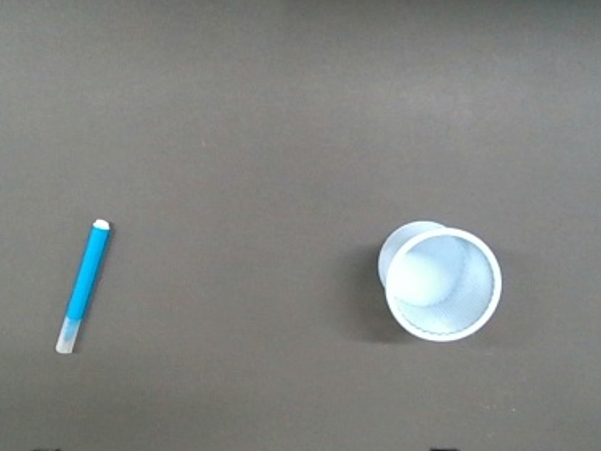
(1) From the camera's view, to reach the blue marker at (98, 238), which way must the cup at (439, 275) travel horizontally?
Solution: left
(2) Check this for me: is the cup at (439, 275) narrower than 20cm? Answer yes or no.
Solution: Yes
